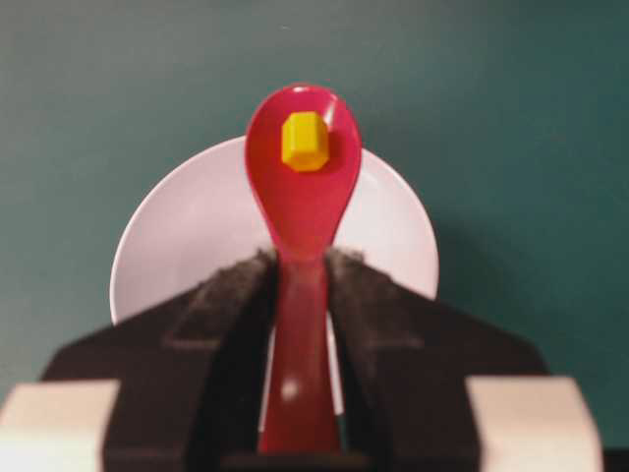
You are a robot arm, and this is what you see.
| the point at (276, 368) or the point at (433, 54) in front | The point at (276, 368) |
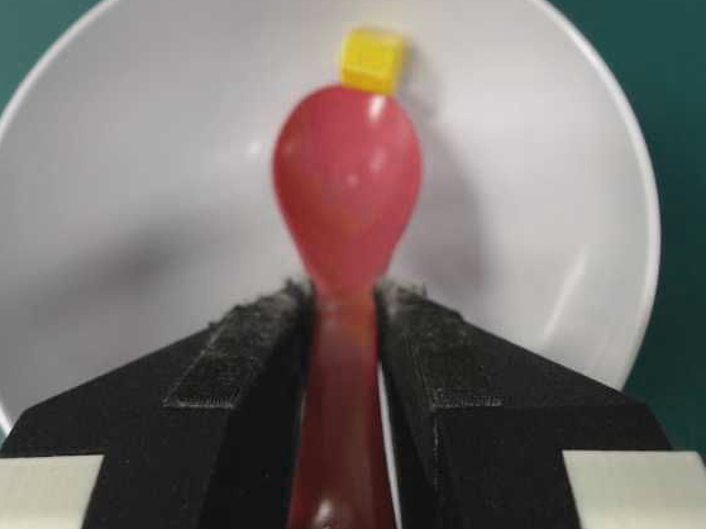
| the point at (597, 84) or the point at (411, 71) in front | The point at (597, 84) |
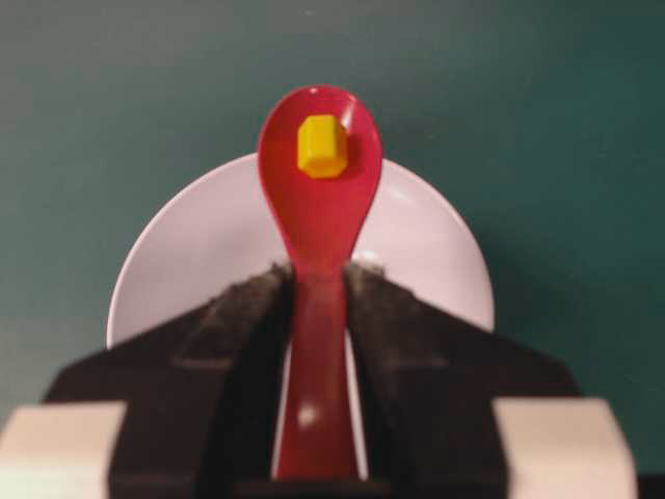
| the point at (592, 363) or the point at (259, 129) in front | The point at (592, 363) |
